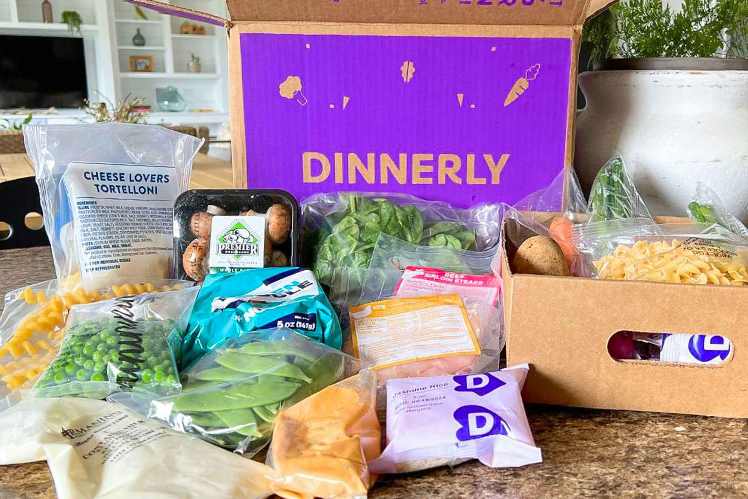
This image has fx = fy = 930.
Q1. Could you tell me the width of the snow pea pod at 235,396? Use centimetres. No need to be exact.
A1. 2 cm

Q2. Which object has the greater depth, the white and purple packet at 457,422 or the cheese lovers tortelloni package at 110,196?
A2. The cheese lovers tortelloni package

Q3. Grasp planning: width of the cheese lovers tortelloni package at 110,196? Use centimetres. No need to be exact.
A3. 18 cm

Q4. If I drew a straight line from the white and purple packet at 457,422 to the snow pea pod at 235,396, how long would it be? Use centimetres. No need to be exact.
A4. 20 cm

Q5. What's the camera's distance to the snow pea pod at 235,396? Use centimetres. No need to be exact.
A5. 82 cm

